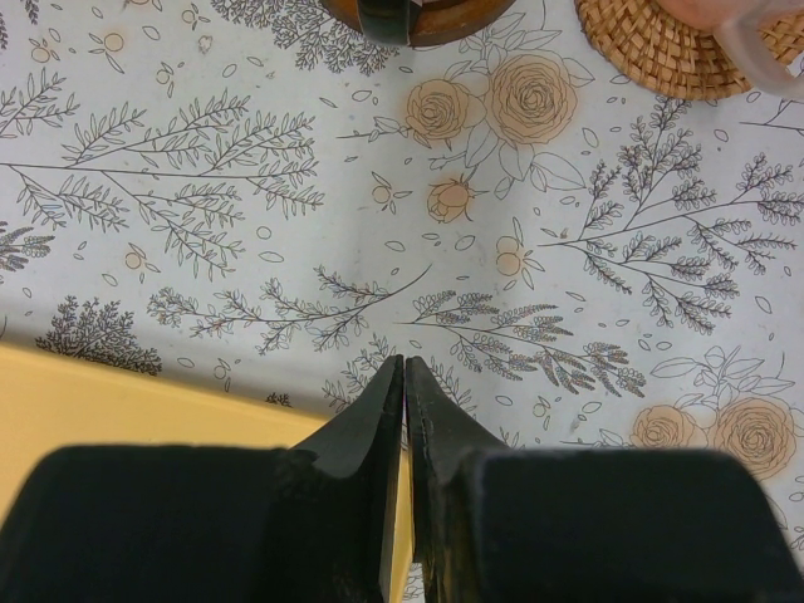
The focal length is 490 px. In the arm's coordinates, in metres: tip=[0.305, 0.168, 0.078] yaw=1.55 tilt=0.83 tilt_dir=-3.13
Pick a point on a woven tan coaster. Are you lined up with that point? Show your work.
Woven tan coaster: pixel (676, 59)
Going straight down, the gripper lands at: (412, 341)
Error right in the picture ≈ 0.112 m
Error up in the picture ≈ 0.120 m
Picture right, in the arm's axes = (cos(yaw), sin(yaw)) = (cos(1.55), sin(1.55)) = (0.021, 1.000)
Picture up, in the arm's axes = (-sin(yaw), cos(yaw)) = (-1.000, 0.021)
Move = error right · picture right + error up · picture up = 0.112 · (0.021, 1.000) + 0.120 · (-1.000, 0.021) = (-0.118, 0.115) m
New position = tip + move = (0.305, 0.168) + (-0.118, 0.115) = (0.187, 0.283) m
Length of the move = √((-0.118)² + 0.115²) = 0.165 m
Lined up (within 0.02 m)? 0.165 ≥ 0.02, so no
